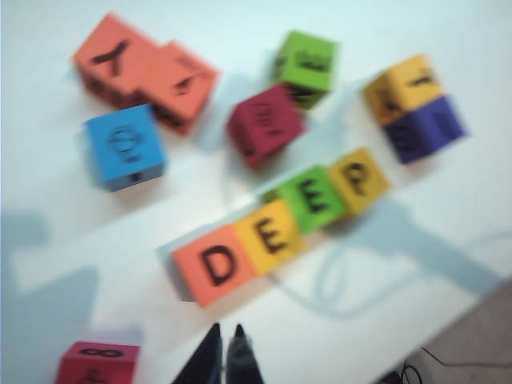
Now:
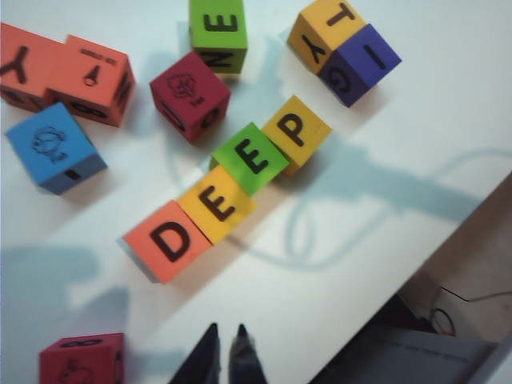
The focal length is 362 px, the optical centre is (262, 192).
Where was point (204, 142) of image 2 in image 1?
[262, 170]
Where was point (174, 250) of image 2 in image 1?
[219, 275]
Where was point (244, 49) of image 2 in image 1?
[326, 91]
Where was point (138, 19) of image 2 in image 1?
[226, 35]
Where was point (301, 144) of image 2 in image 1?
[360, 194]
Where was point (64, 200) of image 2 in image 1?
[114, 198]
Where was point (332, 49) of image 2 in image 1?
[408, 110]
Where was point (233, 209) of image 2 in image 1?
[283, 244]
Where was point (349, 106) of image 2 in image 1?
[405, 163]
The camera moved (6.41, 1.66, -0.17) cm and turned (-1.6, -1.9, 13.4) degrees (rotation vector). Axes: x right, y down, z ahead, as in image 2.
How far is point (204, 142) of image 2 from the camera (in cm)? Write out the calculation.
In image 1: (262, 170)
Lens distortion: small
Without the rotation = (262, 170) rotated by (1.6, 1.9, -13.4) degrees = (268, 159)
Disparity in x = 268 − 204 = 64 px
Pixels from centre = 268 − 262 = 6 px
Depth = (focal length × move right − pixels from centre × move ahead) / disparity = (362 × 6.41 − 6 × (-0.17)) / 64 = (2320.42 − (-1.02)) / 64 = 2321.44 / 64 = 36.3 cm
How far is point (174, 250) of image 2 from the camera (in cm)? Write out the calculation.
In image 1: (219, 275)
Lens distortion: small
Without the rotation = (219, 275) rotated by (1.6, 1.9, -13.4) degrees = (250, 271)
Disparity in x = 250 − 174 = 76 px
Pixels from centre = 250 − 262 = -12 px
Depth = (focal length × move right − pixels from centre × move ahead) / disparity = (362 × 6.41 − (-12) × (-0.17)) / 76 = (2320.42 − 2.04) / 76 = 2318.38 / 76 = 30.5 cm
